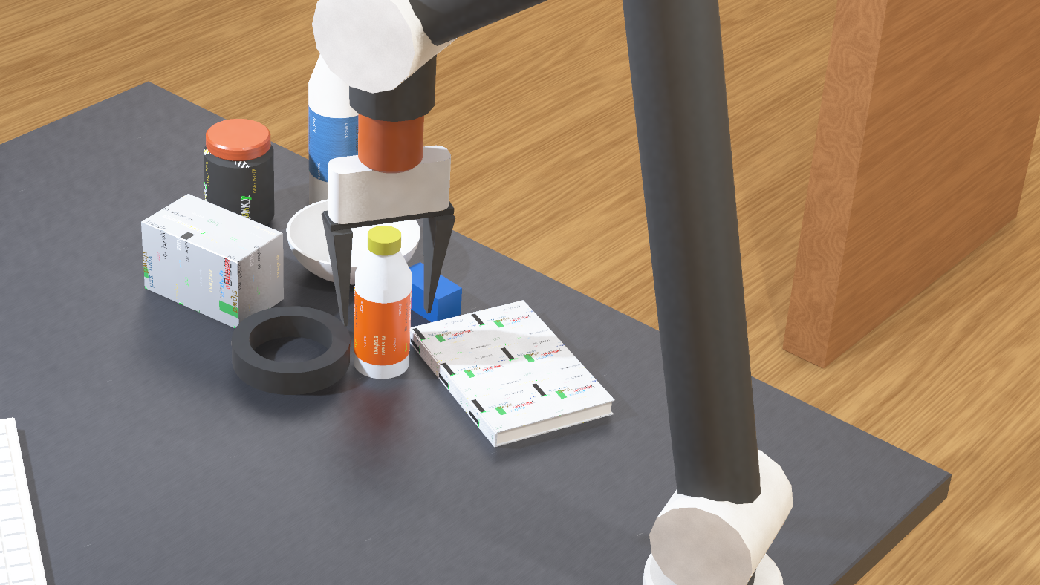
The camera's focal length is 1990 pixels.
Question: From the camera, how far is the jar at (240, 168)? Don't use digits.
Answer: One hundred ninety-five centimetres.

Question: What's the distance to the book at (510, 373) from the camera position? Don't use digits.
Answer: One hundred eighty centimetres.

Question: Is it the spot at (679, 246) or the box at (212, 260) that's closer to the camera?
Answer: The spot at (679, 246).

Question: Say which is more distant from the camera: the bottle at (382, 306) or the spot at (837, 102).
Answer: The spot at (837, 102).

Question: Any idea how far the box at (212, 260) is from the jar at (240, 168)? Don't use digits.
Answer: Fifteen centimetres.

Question: Estimate the distance that separates the book at (510, 373) and the bottle at (382, 306). Don't use digits.
Answer: Thirteen centimetres.

